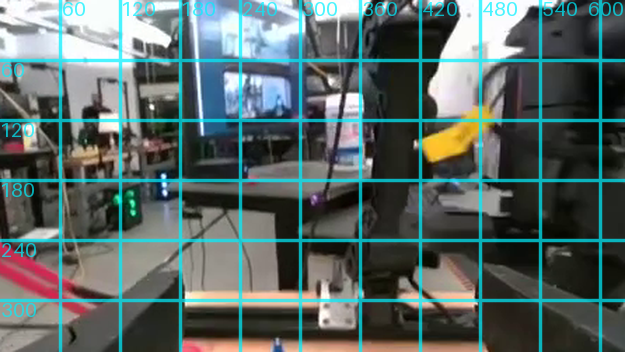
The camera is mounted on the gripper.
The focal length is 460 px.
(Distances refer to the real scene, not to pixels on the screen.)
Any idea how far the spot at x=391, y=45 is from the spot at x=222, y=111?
0.84 m
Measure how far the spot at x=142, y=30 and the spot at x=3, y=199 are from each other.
2.53 m
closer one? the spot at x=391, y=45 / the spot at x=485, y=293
the spot at x=485, y=293
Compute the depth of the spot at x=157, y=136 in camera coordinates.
5.72 m
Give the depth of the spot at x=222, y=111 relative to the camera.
1.25 m
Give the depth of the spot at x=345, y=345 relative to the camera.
0.61 m
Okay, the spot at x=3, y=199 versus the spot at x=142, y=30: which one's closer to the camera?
the spot at x=3, y=199
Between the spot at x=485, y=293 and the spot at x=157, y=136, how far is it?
5.99 m
